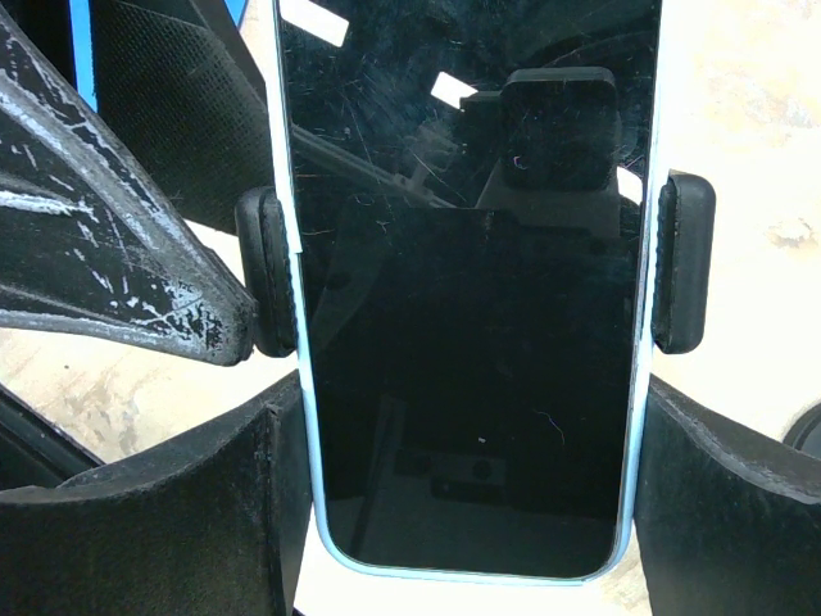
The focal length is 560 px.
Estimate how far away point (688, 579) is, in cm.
10.3
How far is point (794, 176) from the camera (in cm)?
35.3
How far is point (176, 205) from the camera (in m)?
0.152
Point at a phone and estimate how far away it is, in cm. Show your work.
Location: (462, 112)
Endpoints: (293, 291), (652, 291)
Size in pixels = 652 - 293 = 359 px
True size: about 7.3 cm
Depth = focal length * true size / size in pixels = 560 * 7.3 / 359 = 11.4 cm
